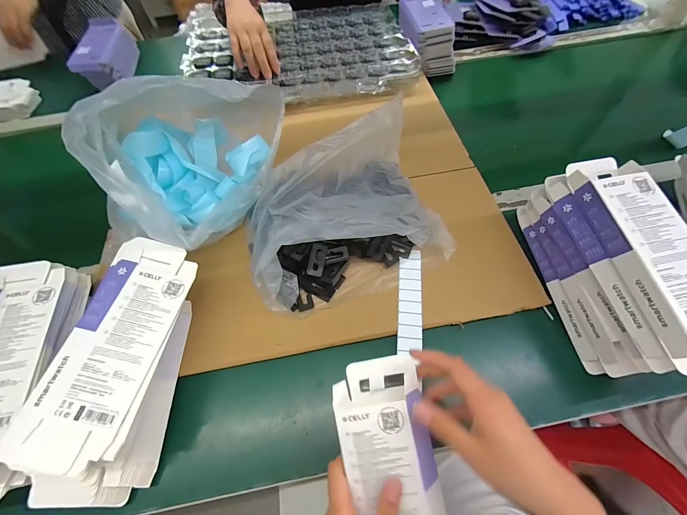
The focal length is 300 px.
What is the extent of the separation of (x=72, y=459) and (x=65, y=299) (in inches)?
7.90

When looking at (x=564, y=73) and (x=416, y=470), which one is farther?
(x=564, y=73)

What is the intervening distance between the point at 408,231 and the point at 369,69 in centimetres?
44.3

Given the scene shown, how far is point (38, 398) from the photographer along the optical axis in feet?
0.972

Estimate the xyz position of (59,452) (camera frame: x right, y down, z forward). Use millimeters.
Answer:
(-264, 182, 278)

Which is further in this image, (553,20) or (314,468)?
(553,20)

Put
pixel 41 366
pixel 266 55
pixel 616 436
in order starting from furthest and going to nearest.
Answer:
pixel 616 436 > pixel 266 55 > pixel 41 366

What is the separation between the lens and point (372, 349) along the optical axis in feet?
1.290

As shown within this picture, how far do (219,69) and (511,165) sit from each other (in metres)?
1.182

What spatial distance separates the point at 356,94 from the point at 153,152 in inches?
16.75

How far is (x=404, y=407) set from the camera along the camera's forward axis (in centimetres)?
28.4

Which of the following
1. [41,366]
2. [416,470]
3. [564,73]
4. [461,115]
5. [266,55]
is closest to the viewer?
[416,470]

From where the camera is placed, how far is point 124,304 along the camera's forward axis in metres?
0.345

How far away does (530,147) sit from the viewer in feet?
3.929

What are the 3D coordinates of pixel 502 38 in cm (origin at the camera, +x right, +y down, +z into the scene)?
(39.6, -54.5, 74.3)

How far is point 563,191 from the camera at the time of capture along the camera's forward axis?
1.216 feet

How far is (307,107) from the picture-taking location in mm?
643

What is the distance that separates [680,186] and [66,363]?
848 millimetres

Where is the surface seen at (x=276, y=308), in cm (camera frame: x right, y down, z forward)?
(-9.0, 6.9, 40.3)

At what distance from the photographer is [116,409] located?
11.77 inches

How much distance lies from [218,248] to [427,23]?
2.129 ft

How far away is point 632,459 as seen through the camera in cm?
63.4

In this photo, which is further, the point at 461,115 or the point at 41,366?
the point at 461,115
